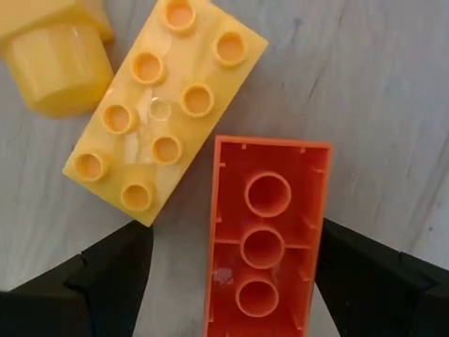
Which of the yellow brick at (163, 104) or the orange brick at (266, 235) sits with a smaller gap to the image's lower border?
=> the orange brick
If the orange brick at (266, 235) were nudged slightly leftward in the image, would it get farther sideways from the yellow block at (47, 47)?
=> no
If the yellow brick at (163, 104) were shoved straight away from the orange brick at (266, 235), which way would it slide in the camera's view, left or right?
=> left
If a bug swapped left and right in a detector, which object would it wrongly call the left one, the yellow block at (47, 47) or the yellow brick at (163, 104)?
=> the yellow brick
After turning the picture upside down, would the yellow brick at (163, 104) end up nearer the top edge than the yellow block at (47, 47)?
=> yes
